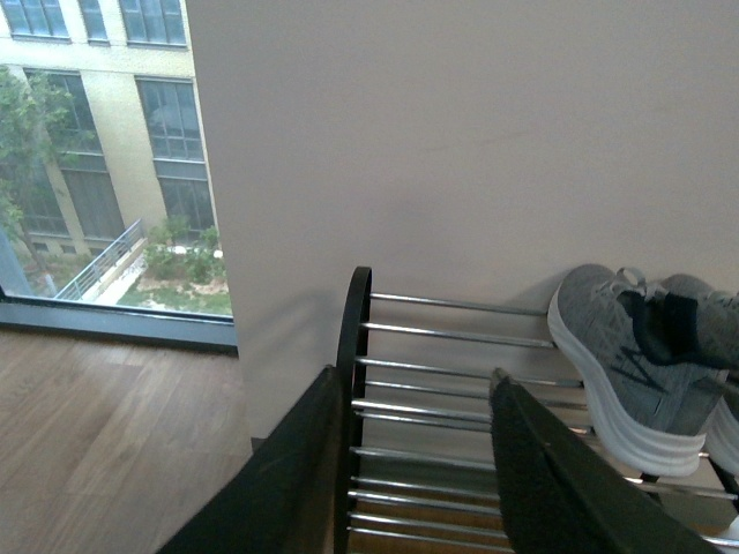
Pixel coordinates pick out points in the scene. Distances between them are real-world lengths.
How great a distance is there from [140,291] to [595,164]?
119.7 cm

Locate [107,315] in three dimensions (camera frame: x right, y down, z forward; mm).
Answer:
(-763, 94, 1338)

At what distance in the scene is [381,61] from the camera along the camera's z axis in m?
0.472

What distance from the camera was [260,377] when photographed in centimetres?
73.3

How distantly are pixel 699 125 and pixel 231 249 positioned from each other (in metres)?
0.556

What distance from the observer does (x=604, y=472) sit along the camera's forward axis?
6.6 centimetres

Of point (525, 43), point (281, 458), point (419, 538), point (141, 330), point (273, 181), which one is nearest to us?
point (281, 458)

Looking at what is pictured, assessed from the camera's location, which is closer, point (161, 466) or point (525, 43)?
point (525, 43)

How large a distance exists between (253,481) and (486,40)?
0.487 metres

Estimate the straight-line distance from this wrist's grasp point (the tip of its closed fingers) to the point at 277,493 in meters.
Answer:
0.045

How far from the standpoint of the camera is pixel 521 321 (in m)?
0.601

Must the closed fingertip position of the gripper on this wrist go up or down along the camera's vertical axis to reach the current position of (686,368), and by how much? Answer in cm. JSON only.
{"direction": "down", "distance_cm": 4.2}

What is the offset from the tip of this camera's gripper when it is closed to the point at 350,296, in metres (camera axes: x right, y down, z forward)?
(-0.029, -0.008, 0.397)

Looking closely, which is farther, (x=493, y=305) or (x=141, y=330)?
(x=141, y=330)

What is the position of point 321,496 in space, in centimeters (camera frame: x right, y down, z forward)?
(-0.8, 3.7, 8.0)

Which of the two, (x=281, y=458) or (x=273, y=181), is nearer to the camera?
(x=281, y=458)

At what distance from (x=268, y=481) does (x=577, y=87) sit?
0.513 m

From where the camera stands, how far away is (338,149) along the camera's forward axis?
1.731 feet

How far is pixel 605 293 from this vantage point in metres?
0.453

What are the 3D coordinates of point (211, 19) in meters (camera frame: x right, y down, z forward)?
(-0.160, -0.269, 0.465)

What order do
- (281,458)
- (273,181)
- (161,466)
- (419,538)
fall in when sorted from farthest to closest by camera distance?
1. (161,466)
2. (419,538)
3. (273,181)
4. (281,458)

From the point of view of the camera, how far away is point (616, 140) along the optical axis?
48.8 centimetres

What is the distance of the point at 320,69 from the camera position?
0.483 m

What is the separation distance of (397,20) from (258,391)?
22.36 inches

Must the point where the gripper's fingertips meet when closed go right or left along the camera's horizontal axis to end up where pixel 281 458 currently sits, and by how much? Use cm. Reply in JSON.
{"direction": "left", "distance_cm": 2.2}

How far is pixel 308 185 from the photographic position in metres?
0.555

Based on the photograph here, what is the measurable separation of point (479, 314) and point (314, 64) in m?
0.359
